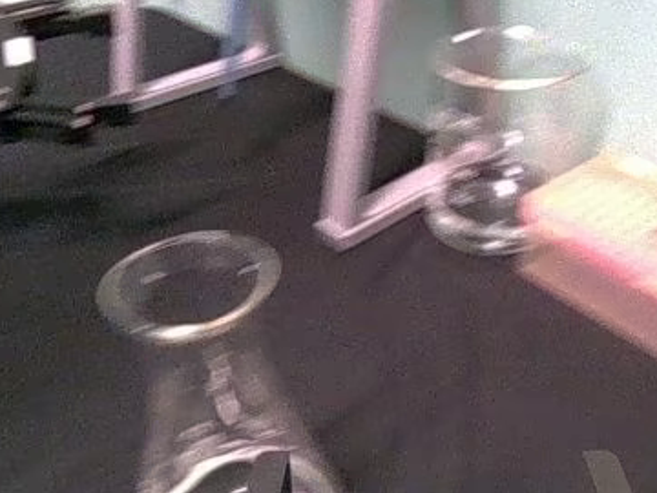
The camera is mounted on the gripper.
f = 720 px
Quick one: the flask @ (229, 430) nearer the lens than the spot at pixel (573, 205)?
Yes
